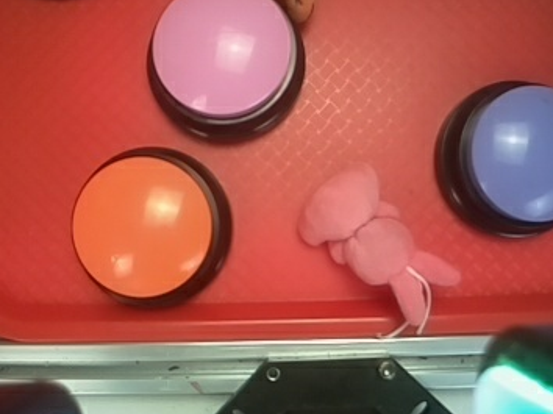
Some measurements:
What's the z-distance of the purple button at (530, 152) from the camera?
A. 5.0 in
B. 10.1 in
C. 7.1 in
B

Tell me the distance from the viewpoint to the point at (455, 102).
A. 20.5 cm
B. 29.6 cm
B

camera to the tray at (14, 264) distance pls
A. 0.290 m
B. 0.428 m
A

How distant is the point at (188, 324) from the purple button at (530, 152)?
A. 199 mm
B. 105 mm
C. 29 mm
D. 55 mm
A

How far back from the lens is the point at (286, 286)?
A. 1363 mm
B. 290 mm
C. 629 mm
B

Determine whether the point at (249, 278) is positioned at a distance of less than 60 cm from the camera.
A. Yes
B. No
A

